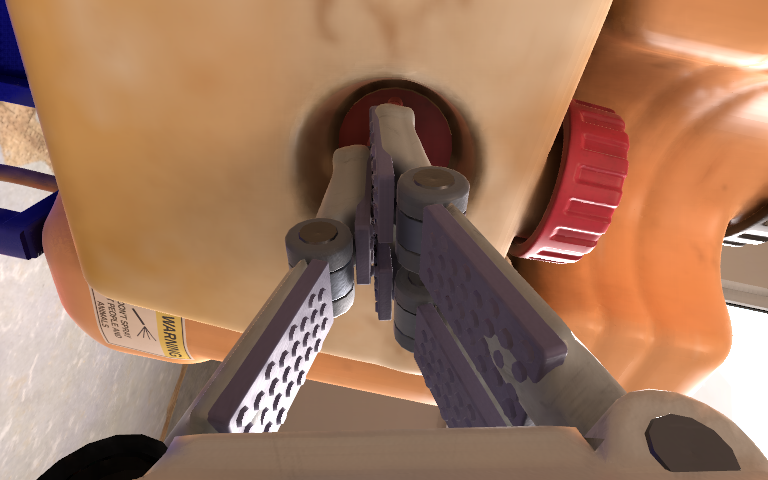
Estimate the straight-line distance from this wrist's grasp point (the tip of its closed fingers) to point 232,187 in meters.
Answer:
0.05

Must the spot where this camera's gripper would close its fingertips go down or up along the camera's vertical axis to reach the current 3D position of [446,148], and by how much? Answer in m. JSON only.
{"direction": "up", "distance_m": 0.019}

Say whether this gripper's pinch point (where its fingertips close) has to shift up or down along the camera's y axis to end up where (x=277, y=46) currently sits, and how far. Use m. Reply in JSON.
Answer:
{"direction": "up", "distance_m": 0.038}

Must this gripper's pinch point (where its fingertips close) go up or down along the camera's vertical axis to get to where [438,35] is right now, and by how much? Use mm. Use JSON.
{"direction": "up", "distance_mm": 41}

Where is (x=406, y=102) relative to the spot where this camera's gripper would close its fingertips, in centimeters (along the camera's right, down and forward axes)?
(1.1, -3.3, 1.7)

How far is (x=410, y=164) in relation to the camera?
95mm

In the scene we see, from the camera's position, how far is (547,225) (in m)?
0.15

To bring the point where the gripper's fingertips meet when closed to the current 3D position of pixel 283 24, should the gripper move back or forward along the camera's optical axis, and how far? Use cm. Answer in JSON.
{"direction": "back", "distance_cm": 1.8}

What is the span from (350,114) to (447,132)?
0.04m

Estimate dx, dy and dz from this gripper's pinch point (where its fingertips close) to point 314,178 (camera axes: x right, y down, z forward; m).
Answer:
(-0.021, -0.008, 0.021)

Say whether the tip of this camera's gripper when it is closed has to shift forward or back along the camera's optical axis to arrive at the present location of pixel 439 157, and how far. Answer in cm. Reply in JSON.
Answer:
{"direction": "forward", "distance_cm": 2.6}

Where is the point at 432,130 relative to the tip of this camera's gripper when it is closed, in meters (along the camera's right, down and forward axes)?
(0.020, -0.025, 0.021)

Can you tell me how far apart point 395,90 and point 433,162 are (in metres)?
0.03

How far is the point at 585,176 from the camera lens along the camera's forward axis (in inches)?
5.74

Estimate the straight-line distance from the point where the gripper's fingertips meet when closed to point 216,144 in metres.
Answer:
0.05

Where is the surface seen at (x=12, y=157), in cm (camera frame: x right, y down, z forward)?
(-40.2, -8.9, 46.0)

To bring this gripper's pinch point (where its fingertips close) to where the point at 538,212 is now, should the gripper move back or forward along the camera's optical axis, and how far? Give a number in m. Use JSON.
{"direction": "forward", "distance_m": 0.029}

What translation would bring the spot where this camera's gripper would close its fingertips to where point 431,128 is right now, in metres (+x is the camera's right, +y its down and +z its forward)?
(0.020, -0.025, 0.020)

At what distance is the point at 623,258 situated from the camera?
0.23 metres
